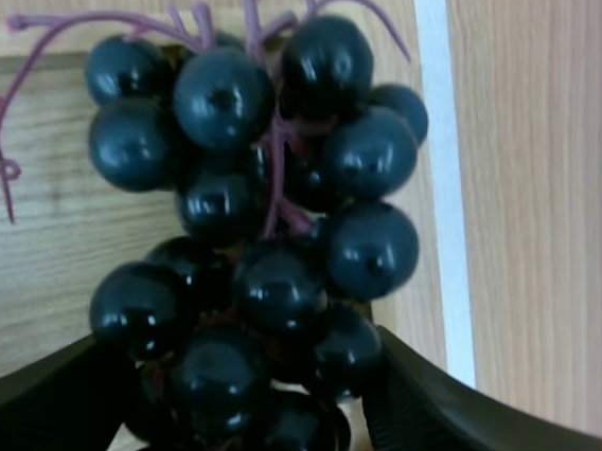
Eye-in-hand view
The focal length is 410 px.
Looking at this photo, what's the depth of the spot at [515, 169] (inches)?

6.2 in.

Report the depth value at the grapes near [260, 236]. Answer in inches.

4.0 in.

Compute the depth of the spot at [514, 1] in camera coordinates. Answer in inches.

5.9 in.

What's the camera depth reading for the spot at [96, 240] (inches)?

4.8 in.

